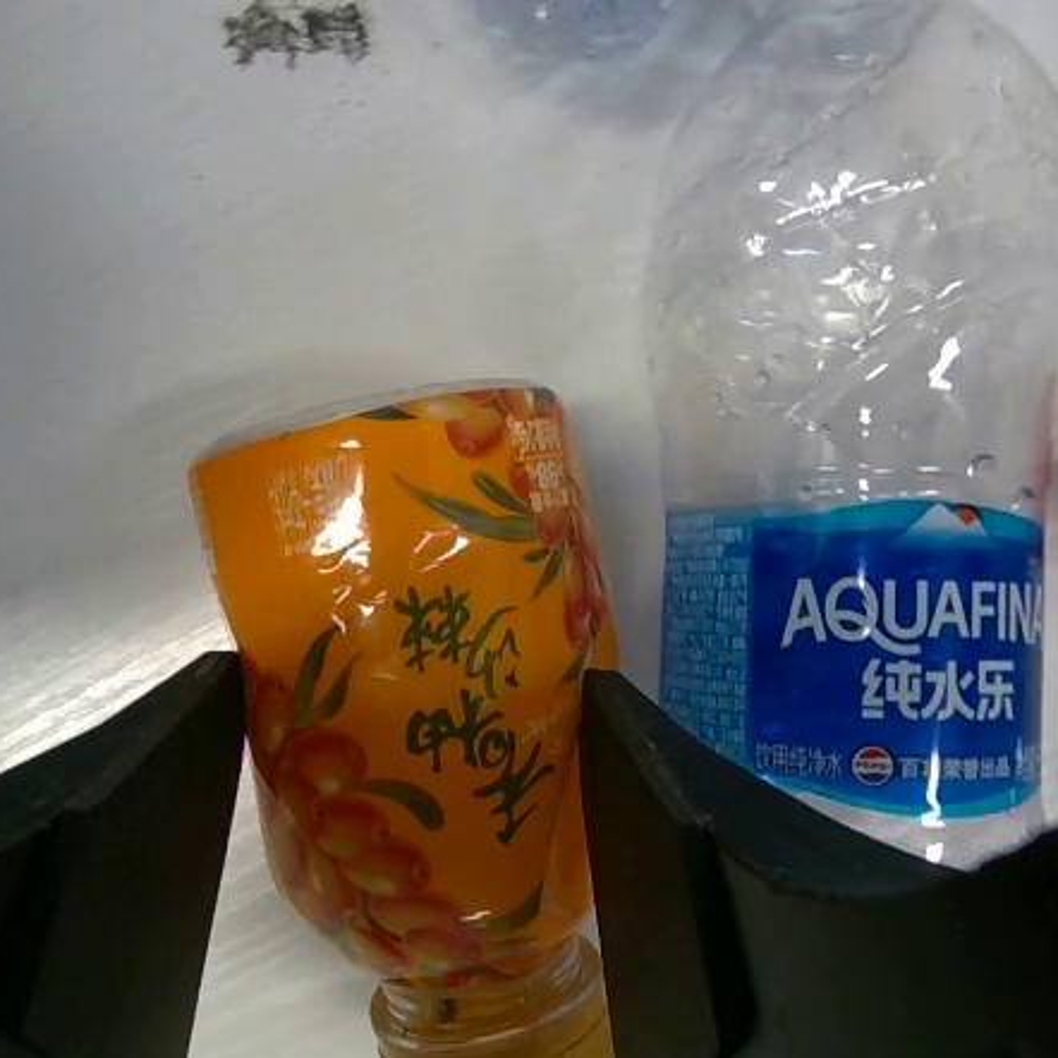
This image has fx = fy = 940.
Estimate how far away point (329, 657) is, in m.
0.128
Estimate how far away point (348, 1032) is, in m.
0.184
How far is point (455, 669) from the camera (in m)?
0.128
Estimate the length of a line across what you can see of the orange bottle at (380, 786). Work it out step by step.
Physical size ≈ 4.8 cm
Edge pixels: (263, 811), (577, 746)
Apparent size = √((577 − 263)² + (811 − 746)²) = 321 px
